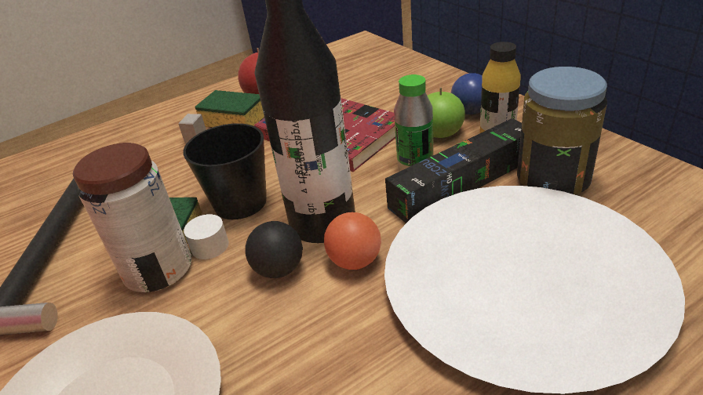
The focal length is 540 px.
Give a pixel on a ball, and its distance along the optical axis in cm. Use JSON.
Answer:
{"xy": [469, 92], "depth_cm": 73.2}

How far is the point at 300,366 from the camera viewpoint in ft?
1.515

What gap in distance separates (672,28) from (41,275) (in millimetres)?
820

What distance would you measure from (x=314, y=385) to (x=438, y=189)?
25.3 cm

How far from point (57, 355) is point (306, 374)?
224 millimetres

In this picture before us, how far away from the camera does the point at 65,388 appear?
0.464 meters

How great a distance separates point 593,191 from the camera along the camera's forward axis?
60.6 cm

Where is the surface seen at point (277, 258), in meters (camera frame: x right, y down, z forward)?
(-0.070, 0.057, 0.515)

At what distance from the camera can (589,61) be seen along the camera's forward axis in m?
0.829

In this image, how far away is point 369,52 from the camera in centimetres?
98.5

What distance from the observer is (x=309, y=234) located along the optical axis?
0.580 meters

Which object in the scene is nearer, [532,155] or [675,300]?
[675,300]

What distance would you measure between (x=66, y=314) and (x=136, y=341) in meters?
0.103

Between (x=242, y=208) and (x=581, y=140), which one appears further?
(x=242, y=208)

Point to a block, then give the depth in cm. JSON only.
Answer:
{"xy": [191, 126], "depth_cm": 76.4}

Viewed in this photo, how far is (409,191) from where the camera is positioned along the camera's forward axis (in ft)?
1.868

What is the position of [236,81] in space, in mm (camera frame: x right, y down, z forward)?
(-200, -203, 947)

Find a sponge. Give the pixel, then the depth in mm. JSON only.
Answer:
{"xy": [230, 108], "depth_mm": 788}

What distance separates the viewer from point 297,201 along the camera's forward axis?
55.5 cm

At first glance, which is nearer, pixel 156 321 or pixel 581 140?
pixel 156 321

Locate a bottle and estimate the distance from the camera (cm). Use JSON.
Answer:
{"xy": [500, 86], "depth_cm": 65.6}
